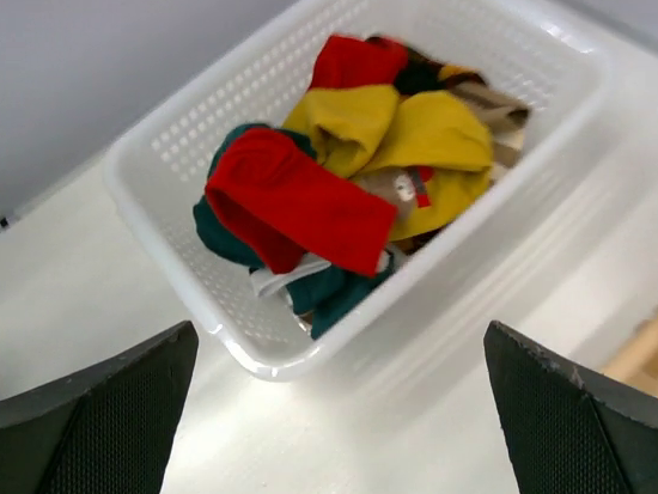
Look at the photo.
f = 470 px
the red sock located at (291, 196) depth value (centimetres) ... 32.4
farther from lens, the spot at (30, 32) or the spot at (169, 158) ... spot at (30, 32)
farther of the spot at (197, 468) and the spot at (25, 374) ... spot at (25, 374)
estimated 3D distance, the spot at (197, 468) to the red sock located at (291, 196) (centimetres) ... 22.9
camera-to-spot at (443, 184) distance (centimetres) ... 36.7
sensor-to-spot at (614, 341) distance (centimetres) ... 34.5
